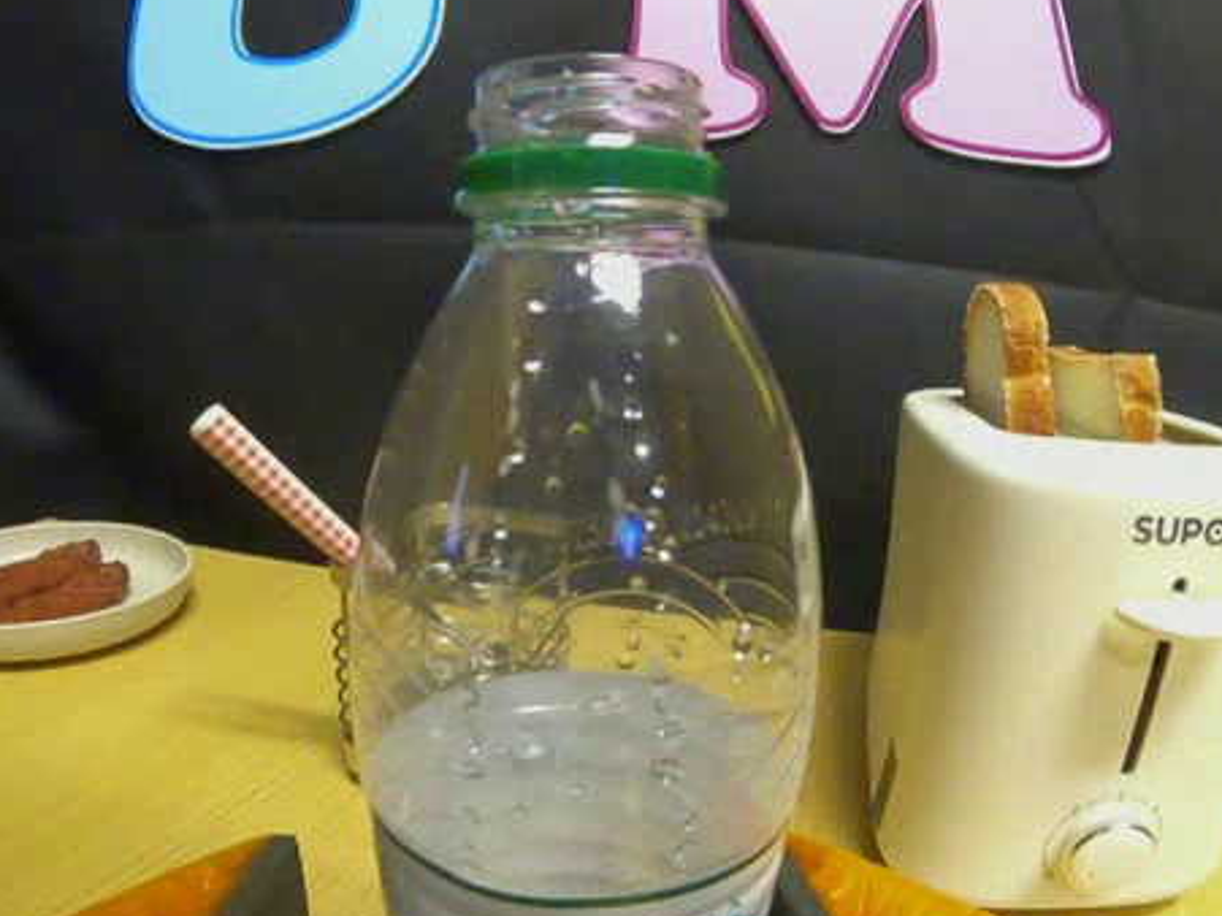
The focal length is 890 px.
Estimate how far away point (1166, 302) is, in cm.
46.9
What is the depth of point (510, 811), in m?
0.09
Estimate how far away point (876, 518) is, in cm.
54.8
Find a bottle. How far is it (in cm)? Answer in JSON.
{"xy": [583, 673], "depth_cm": 9.2}
